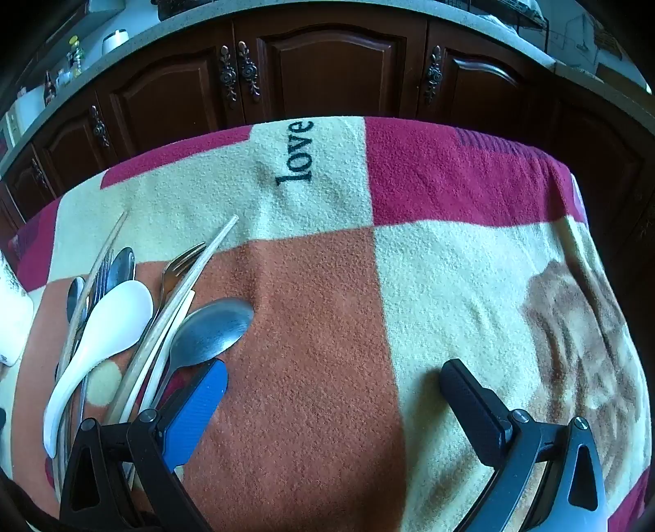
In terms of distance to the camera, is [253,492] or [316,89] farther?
[316,89]

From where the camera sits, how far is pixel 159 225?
156mm

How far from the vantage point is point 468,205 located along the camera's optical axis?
0.516 ft

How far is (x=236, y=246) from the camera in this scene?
0.150m

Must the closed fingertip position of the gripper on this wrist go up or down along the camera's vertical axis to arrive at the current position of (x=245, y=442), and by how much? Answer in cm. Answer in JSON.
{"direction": "down", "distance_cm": 2.9}

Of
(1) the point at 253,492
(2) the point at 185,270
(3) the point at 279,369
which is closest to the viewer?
(1) the point at 253,492

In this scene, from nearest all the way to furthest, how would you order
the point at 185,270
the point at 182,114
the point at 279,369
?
the point at 279,369
the point at 185,270
the point at 182,114

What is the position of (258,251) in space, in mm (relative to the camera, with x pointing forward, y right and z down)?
(146, -43, -24)

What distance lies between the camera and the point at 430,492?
0.076 m

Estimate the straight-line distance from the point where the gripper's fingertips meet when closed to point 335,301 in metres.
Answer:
0.031

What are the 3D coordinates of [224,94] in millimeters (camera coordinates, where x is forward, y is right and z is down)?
(396, -234, -435)

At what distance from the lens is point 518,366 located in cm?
10.5

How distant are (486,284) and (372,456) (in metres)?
0.118

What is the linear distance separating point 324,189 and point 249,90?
0.476 metres

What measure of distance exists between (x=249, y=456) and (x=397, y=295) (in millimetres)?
108

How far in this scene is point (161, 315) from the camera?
11.7 cm

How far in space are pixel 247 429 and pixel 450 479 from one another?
9.2cm

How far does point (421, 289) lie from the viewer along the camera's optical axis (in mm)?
134

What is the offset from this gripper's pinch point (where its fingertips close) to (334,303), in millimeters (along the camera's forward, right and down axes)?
(2, 1, -30)

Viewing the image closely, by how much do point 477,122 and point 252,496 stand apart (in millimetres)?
764

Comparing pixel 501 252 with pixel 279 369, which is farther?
pixel 501 252

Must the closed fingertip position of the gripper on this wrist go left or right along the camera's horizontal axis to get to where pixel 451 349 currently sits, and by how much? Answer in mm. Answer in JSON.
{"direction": "right", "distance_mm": 61}

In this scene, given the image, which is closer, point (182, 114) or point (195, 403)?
point (195, 403)

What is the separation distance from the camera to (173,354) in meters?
0.104

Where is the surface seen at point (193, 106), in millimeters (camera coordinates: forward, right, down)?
(401, -315, -427)

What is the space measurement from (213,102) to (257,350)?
587mm

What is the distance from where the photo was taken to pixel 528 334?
0.115 m
